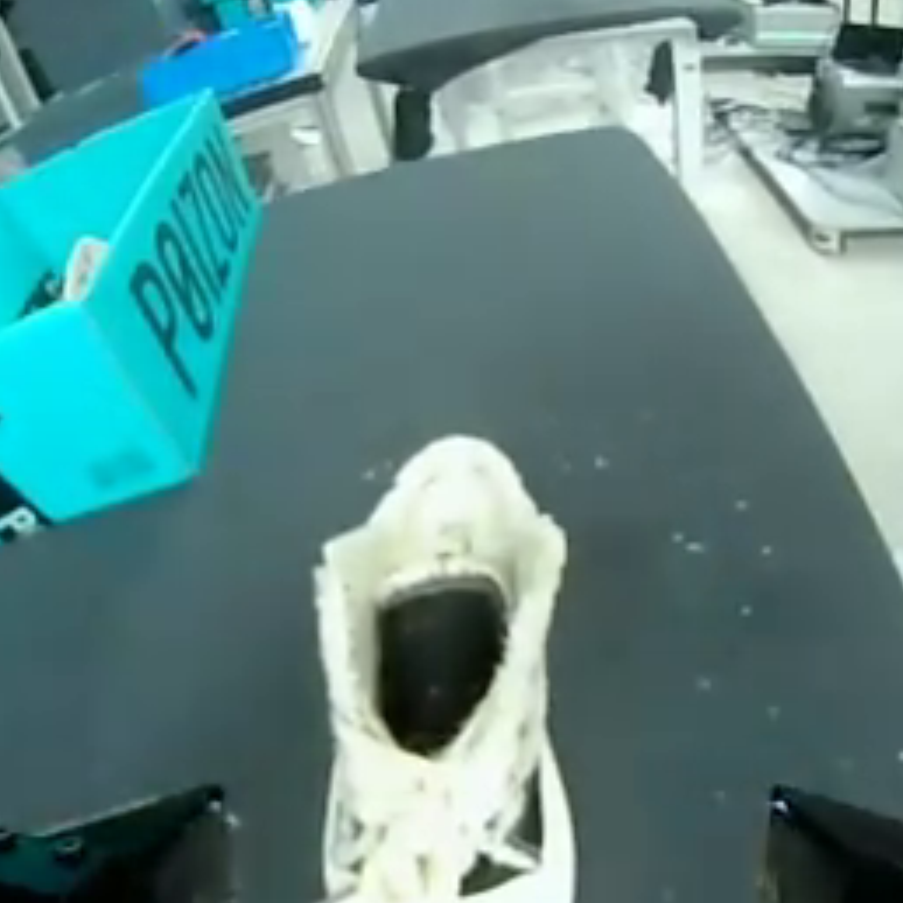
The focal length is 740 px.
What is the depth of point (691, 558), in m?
0.363
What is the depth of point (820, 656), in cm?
31.8
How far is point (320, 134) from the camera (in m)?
1.241
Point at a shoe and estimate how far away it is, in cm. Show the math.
Location: (446, 803)
Endpoints: (334, 741), (547, 735)
Apparent size = sqrt((547 - 334)^2 + (741 - 735)^2) = 213 px
True size: about 7.4 cm
Distance from the camera = focal length * true size / apparent size = 740 * 7.4 / 213 = 25.7 cm
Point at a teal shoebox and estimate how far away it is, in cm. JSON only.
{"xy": [33, 386], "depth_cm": 37.8}
